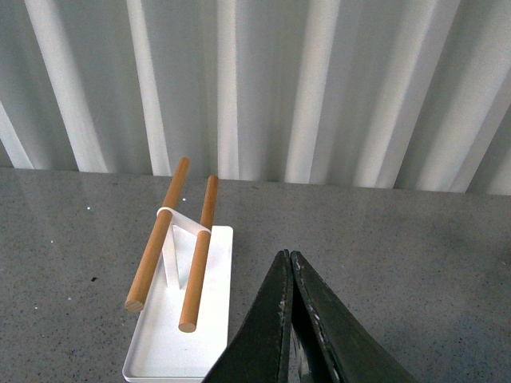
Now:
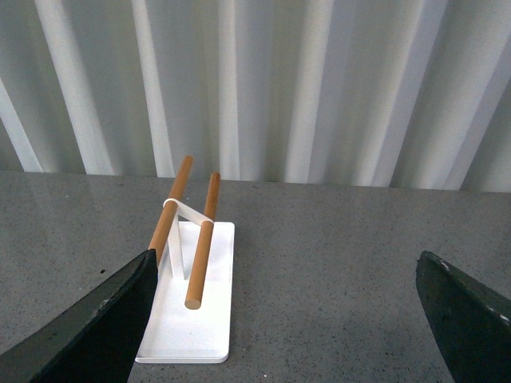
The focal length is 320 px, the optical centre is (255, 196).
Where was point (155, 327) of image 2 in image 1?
[148, 342]
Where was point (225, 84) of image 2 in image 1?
[224, 80]
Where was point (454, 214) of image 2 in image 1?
[461, 218]
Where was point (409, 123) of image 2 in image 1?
[416, 123]
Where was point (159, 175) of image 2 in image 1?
[155, 174]
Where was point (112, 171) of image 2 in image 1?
[105, 169]
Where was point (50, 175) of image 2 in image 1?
[41, 172]
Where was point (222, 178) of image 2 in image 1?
[220, 178]
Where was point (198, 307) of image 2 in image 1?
[193, 330]
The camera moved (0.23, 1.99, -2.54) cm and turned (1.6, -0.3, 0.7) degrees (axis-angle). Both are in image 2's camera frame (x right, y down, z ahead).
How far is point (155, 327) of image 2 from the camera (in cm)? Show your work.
Match in image 1: (148, 342)
Lens distortion: small
Without the rotation = (148, 342) rotated by (-1.6, 0.3, -0.7) degrees = (150, 354)
Parallax in y = 354 - 327 = 27 px
Pixels from centre = 354 - 196 = 158 px
Depth = (focal length × move down - pixels from centre × move ahead) / parallax = (320 × 1.99 - 158 × (-2.54)) / 27 = (636.8 - (-401.32)) / 27 = 1038.12 / 27 = 38.4 cm
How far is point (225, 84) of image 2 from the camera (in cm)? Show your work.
Match in image 1: (224, 80)
Lens distortion: small
Without the rotation = (224, 80) rotated by (-1.6, 0.3, -0.7) degrees = (225, 90)
Parallax in y = 90 - 84 = 6 px, too small to triangulate
Depth ≈ 58.8 cm
